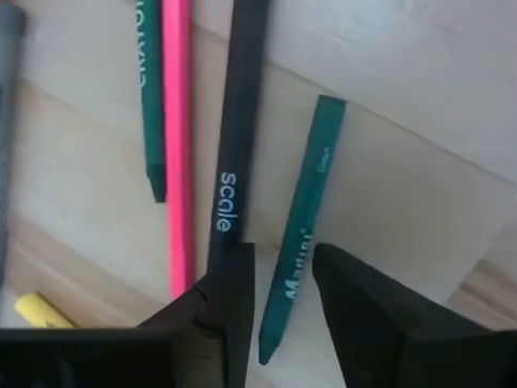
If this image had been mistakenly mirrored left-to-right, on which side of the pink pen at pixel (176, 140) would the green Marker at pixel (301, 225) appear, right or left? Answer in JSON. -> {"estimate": "left"}
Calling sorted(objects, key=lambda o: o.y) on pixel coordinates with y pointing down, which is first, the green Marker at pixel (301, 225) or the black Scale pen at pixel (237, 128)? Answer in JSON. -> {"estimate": "the black Scale pen"}
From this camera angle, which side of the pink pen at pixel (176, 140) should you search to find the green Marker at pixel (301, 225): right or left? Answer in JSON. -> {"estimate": "right"}
